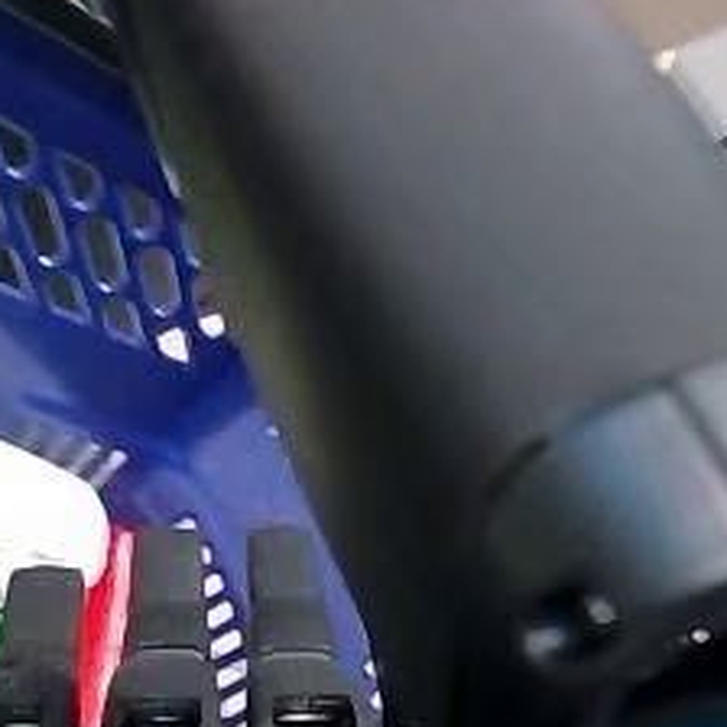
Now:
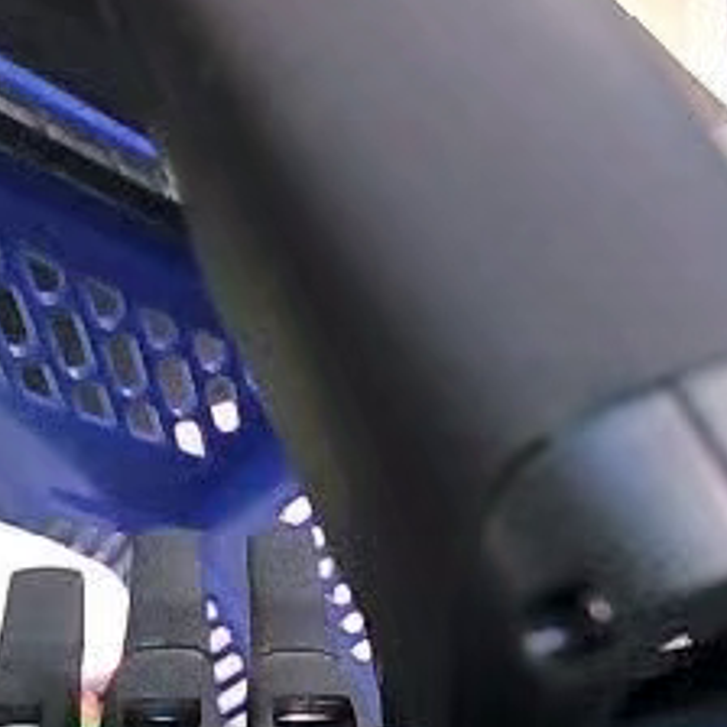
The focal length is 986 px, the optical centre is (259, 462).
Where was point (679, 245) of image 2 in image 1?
on the gripper
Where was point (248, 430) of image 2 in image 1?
[236, 334]
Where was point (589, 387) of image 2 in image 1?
on the gripper
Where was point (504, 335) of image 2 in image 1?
on the gripper
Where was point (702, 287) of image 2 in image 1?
on the gripper
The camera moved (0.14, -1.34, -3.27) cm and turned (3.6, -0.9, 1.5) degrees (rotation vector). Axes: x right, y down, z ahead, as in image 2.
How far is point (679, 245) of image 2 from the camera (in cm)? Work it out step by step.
In image 1: it moves with the camera, so can't triangulate
Estimated depth ≈ 5.5 cm
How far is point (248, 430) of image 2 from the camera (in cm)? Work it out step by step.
In image 1: (236, 334)
Lens distortion: small
Corrected for the turn = (236, 334) rotated by (-3.6, 0.9, -1.5) degrees = (249, 397)
Shift in y = 397 - 430 = -33 px
Pixels from centre = 397 - 462 = -65 px
Depth = (focal length * move down - pixels from centre * move ahead) / shift = (986 * (-1.34) - (-65) * (-3.27)) / (-33) = (-1321.24 - 212.55) / (-33) = -1533.79 / (-33) = 46.5 cm
